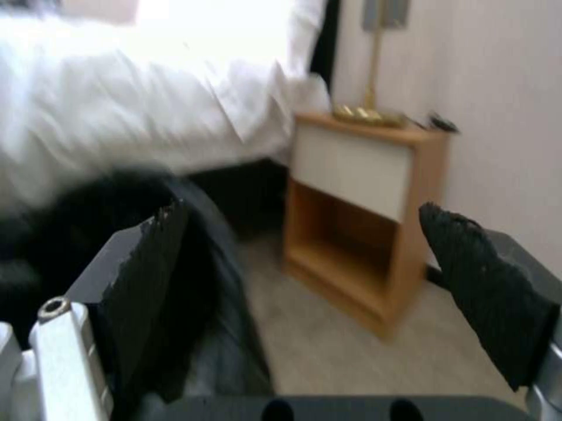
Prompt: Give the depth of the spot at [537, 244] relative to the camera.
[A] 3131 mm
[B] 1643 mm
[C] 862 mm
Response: C

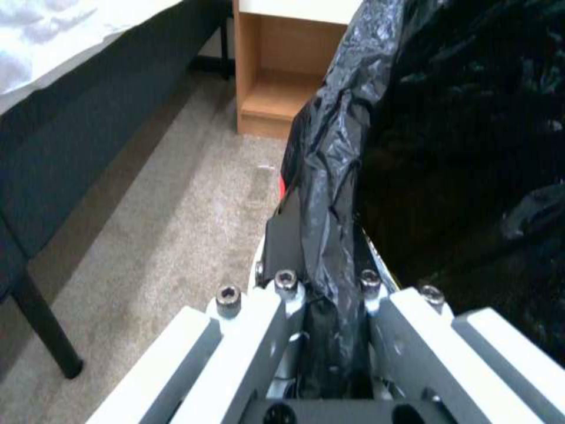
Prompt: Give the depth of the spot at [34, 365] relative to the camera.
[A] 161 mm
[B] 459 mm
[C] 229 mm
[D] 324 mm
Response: B

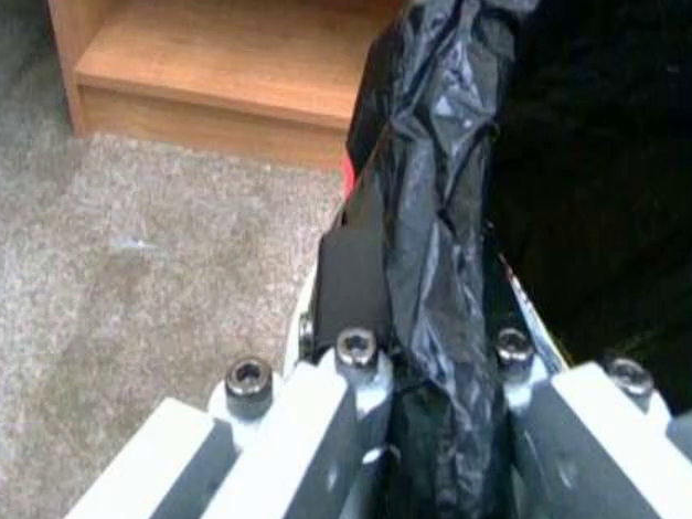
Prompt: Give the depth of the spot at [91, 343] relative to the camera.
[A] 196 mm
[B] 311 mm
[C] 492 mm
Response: C

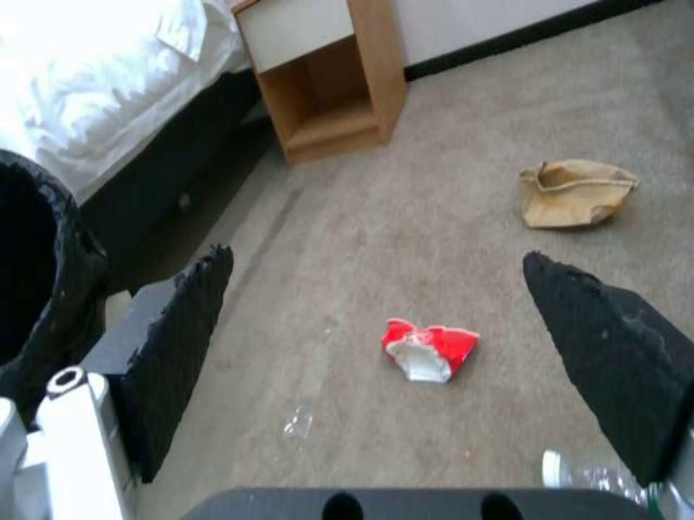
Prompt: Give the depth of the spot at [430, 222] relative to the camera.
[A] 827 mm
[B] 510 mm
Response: A

